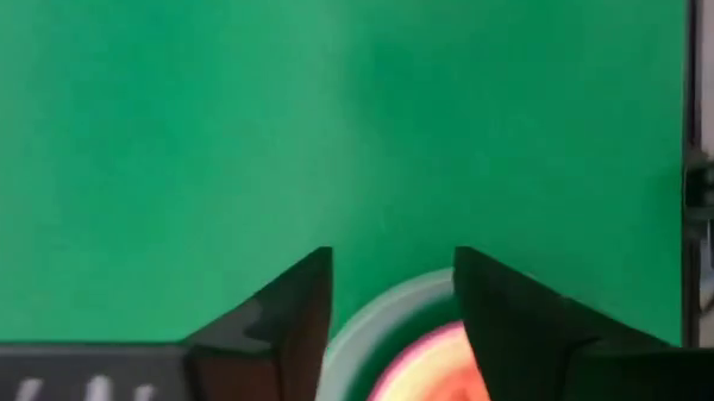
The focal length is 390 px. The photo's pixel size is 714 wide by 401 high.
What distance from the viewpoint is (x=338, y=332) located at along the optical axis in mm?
283

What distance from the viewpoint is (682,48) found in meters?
0.32

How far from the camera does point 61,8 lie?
1.062 feet

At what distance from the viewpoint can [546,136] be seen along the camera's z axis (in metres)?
0.31

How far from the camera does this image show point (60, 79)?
31.7 centimetres

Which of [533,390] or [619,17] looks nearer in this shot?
[533,390]

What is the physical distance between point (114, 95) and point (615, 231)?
42.1 centimetres

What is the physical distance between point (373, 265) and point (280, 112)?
0.475ft

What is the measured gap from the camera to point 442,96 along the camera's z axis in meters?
0.32

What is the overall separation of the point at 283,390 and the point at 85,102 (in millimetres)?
347

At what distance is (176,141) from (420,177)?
199 mm

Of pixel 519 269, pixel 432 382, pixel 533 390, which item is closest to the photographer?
pixel 533 390

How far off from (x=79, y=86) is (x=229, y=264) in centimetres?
19.4

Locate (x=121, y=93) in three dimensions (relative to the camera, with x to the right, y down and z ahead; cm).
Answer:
(-19.3, -8.8, 31.6)

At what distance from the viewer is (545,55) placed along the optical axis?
1.053ft

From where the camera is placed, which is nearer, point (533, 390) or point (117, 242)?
point (533, 390)

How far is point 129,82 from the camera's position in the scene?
317 millimetres

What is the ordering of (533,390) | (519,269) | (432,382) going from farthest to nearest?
(519,269) → (432,382) → (533,390)

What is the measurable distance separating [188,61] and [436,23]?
0.686 ft

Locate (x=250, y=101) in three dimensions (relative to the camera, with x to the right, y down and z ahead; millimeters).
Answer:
(-87, -81, 316)

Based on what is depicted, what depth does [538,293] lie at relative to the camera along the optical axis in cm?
7.6

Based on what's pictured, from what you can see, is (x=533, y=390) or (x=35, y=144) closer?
(x=533, y=390)

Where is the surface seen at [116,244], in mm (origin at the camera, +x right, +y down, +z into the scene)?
(-190, 35, 303)
